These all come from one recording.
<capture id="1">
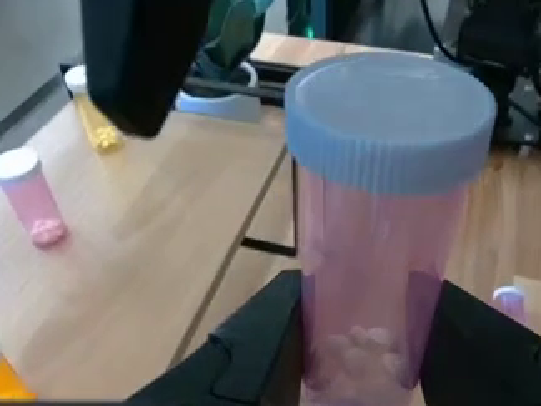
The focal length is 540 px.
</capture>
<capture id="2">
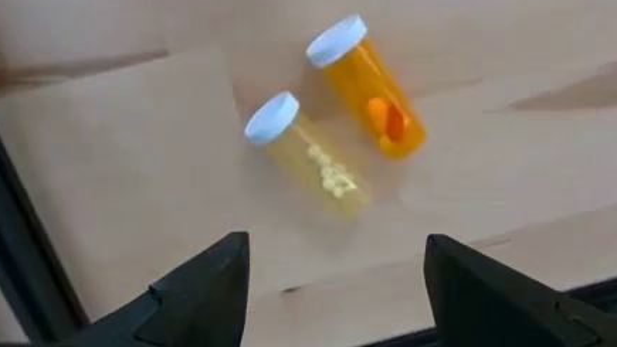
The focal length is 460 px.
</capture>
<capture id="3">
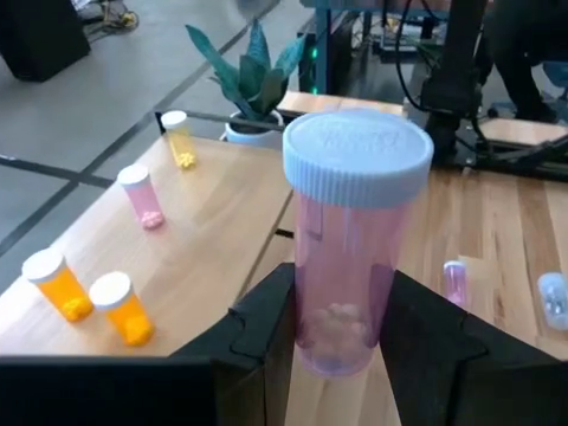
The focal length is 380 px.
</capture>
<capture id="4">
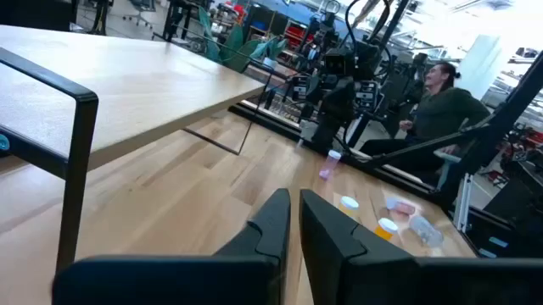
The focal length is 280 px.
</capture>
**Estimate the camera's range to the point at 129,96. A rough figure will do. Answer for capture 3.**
Around 2763 mm.

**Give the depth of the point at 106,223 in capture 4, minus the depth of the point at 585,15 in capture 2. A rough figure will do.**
48 mm.

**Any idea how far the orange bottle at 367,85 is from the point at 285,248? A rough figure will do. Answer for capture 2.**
Around 111 mm.

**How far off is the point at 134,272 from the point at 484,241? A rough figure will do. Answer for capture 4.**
Around 949 mm.

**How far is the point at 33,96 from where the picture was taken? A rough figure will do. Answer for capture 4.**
Around 164 mm.

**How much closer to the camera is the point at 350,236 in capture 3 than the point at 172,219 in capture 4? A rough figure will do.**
254 mm.

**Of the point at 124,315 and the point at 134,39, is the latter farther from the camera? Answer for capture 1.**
No.

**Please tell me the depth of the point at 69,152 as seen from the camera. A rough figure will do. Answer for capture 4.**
Around 122 mm.

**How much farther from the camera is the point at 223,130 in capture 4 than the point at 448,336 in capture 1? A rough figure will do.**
552 mm.

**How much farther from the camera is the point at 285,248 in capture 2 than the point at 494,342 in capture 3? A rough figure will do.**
210 mm.

